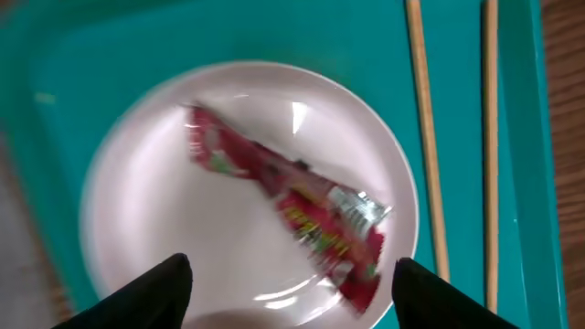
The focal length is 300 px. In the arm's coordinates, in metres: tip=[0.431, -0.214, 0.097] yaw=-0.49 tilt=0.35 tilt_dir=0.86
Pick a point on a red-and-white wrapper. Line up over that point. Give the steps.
Red-and-white wrapper: at (292, 196)
Going straight down, the gripper lands at: (282, 221)
Gap right in the picture ≈ 0.005 m
Gap up in the picture ≈ 0.012 m
Picture right, in the arm's axes = (cos(yaw), sin(yaw)) = (cos(-0.49), sin(-0.49)) = (0.882, -0.471)
Picture up, in the arm's axes = (-sin(yaw), cos(yaw)) = (0.471, 0.882)
Move = gap right · picture right + gap up · picture up = 0.005 · (0.882, -0.471) + 0.012 · (0.471, 0.882) = (0.010, 0.008) m
New position = tip + move = (0.431, -0.214) + (0.010, 0.008) = (0.441, -0.206) m
Distance to move = √(0.010² + 0.008²) = 0.013 m
Already lined up (within 0.02 m)? 0.013 < 0.02, so yes
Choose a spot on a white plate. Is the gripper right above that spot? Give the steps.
White plate: at (156, 201)
Going straight down, the gripper lands at: (282, 221)
Gap right in the picture ≈ -0.074 m
Gap up in the picture ≈ 0.001 m
Picture right, in the arm's axes = (cos(yaw), sin(yaw)) = (cos(-0.49), sin(-0.49)) = (0.882, -0.471)
Picture up, in the arm's axes = (-sin(yaw), cos(yaw)) = (0.471, 0.882)
Move = gap right · picture right + gap up · picture up = -0.074 · (0.882, -0.471) + 0.001 · (0.471, 0.882) = (-0.065, 0.036) m
New position = tip + move = (0.431, -0.214) + (-0.065, 0.036) = (0.366, -0.178) m
Distance to move = √((-0.065)² + 0.036²) = 0.074 m
Lined up (within 0.02 m)? 0.074 ≥ 0.02, so no
